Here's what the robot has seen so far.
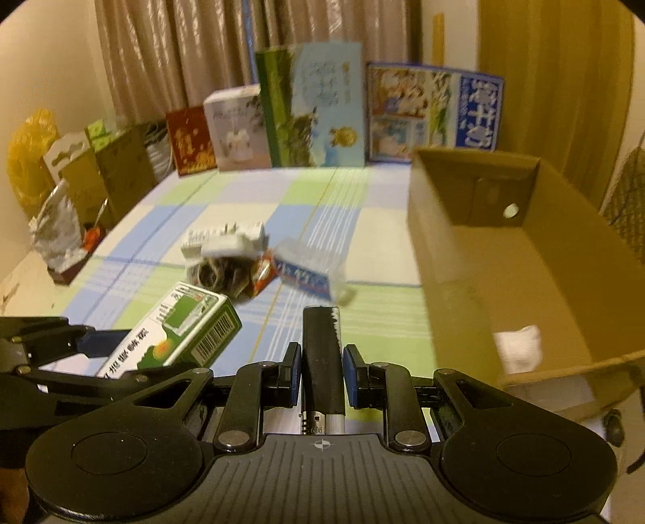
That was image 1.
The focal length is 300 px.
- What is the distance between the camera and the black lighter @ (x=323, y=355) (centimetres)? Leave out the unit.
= 14.4
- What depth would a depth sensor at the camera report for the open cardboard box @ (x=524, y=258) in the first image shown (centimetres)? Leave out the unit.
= 37.4
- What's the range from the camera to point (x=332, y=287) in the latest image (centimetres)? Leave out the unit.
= 33.1
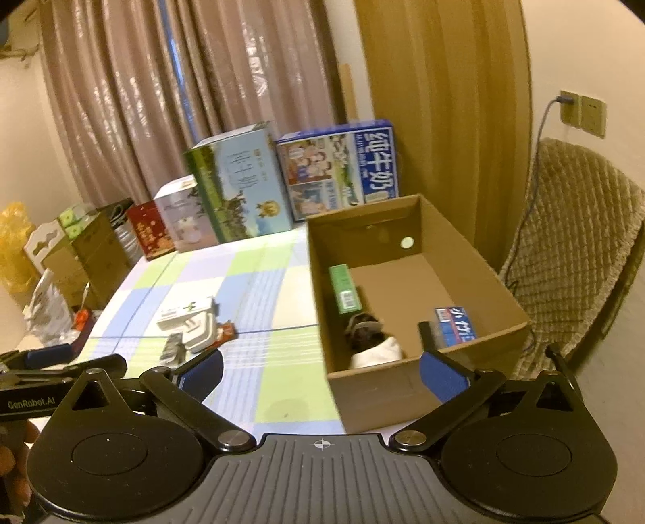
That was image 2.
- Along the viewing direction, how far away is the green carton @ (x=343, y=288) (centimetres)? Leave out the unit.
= 45.9
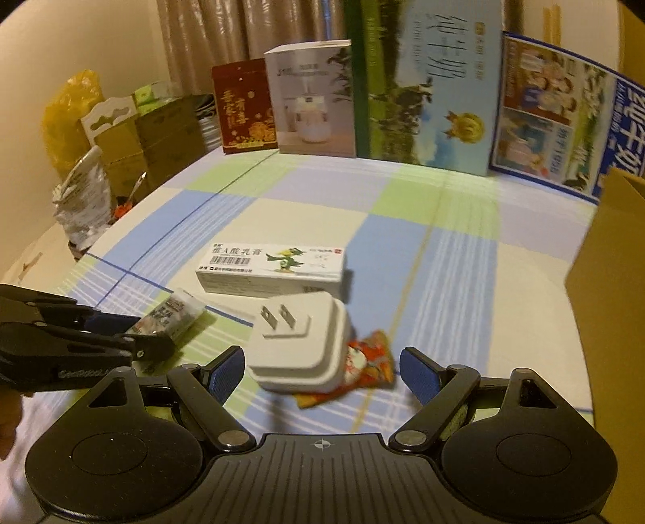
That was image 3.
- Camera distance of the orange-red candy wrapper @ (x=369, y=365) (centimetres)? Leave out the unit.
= 18.3
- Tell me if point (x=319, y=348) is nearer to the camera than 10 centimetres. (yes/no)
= No
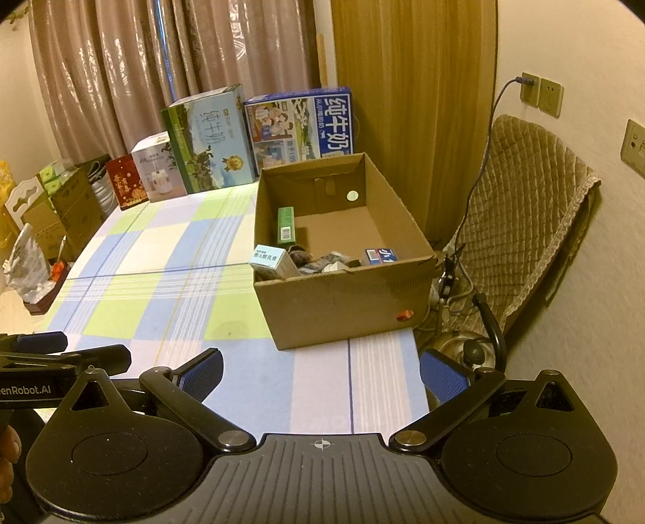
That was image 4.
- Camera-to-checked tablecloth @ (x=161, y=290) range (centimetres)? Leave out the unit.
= 52.9
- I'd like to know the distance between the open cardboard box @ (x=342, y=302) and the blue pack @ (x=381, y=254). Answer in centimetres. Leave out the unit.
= 15.7
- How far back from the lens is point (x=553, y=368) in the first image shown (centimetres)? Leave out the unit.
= 25.1
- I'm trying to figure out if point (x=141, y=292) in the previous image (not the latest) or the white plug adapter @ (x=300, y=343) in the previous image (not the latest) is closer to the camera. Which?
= white plug adapter @ (x=300, y=343) in the previous image (not the latest)
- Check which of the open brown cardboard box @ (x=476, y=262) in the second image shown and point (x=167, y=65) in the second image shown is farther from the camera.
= point (x=167, y=65) in the second image shown
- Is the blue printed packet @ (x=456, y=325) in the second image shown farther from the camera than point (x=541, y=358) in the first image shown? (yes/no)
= Yes
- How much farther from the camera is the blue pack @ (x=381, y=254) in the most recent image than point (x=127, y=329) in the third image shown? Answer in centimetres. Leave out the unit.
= 28.0
